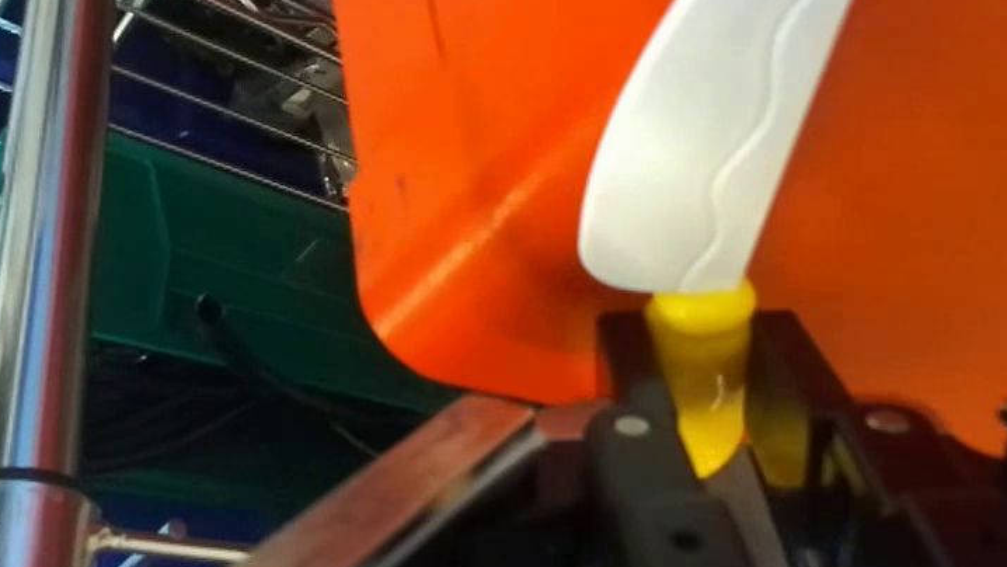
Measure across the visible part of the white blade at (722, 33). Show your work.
Physical size ≈ 2.2 cm
Opposite edges: (666, 11), (821, 72)
Apparent size = sqrt((821 - 666)^2 + (72 - 11)^2) = 167 px
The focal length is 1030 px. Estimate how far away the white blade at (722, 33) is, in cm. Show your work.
Distance from the camera = focal length * physical size / apparent size = 1030 * 2.2 / 167 = 13.6 cm
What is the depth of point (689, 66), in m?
0.130
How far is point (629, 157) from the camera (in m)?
0.139
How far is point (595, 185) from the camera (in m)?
0.141
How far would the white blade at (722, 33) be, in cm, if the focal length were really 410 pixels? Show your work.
Distance from the camera = focal length * physical size / apparent size = 410 * 2.2 / 167 = 5.4 cm
